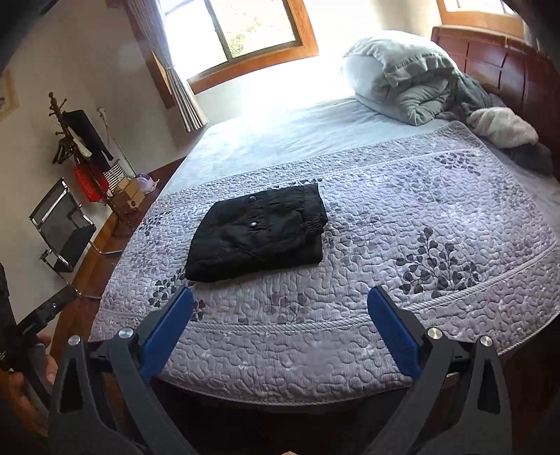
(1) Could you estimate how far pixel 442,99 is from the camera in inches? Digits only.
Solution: 27.2
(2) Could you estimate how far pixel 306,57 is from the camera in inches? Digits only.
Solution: 60.1
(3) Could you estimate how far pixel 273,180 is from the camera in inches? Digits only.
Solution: 29.8
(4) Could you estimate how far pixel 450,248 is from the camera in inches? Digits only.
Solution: 13.9
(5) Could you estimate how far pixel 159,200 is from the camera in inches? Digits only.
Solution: 36.5
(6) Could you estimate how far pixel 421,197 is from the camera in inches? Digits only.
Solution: 18.9
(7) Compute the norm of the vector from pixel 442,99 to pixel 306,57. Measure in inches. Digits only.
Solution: 55.1
